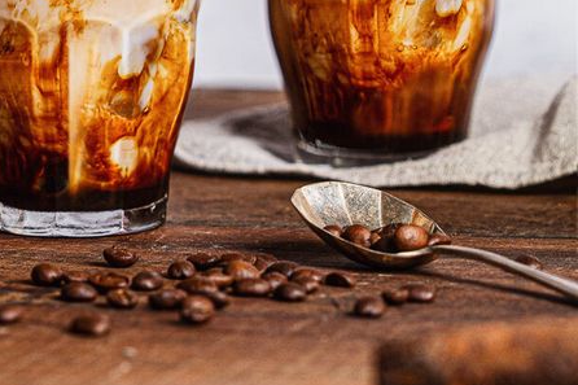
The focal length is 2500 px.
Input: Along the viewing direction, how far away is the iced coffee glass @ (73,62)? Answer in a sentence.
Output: From the viewpoint of this photo, the iced coffee glass @ (73,62) is 70.6 centimetres away.
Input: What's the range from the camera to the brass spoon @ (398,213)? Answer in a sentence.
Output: The distance from the camera to the brass spoon @ (398,213) is 71.2 centimetres.
